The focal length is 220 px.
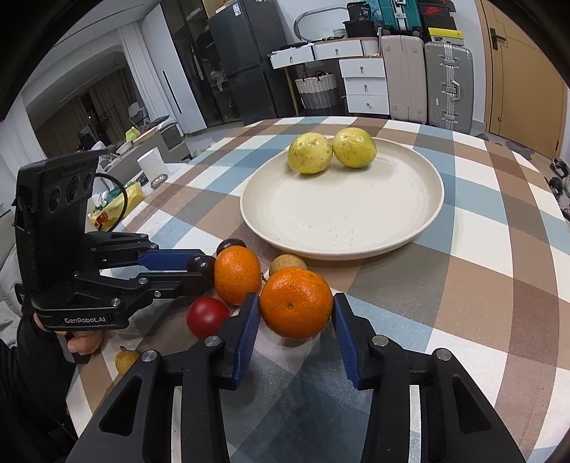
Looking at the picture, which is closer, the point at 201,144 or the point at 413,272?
the point at 413,272

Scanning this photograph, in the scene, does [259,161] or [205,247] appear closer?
[205,247]

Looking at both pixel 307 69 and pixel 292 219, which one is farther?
pixel 307 69

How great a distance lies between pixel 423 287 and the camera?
0.132m

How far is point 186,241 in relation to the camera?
0.231 m

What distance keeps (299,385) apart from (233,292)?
0.072 metres

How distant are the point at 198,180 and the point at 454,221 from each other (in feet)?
1.225

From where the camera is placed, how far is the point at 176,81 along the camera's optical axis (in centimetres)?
204.5

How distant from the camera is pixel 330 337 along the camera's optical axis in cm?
12.8

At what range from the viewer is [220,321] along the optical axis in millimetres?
130

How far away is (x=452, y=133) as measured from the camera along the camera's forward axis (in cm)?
27.9

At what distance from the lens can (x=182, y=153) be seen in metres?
1.534

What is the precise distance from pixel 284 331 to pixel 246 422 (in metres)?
0.068

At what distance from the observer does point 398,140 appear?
0.927ft

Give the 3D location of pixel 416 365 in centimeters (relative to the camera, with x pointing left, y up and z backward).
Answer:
(-4.6, -4.5, -6.4)

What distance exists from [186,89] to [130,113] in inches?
65.04

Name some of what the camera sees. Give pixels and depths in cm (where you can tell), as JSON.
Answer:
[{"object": "cream plate", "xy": [356, 217], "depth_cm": 18.6}, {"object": "orange", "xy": [296, 303], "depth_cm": 10.6}, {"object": "small brown fruit", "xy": [287, 264]}, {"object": "small yellow fruit", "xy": [125, 360], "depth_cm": 11.3}]

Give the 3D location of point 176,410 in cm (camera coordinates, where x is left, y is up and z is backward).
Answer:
(8.6, -11.8, -10.6)
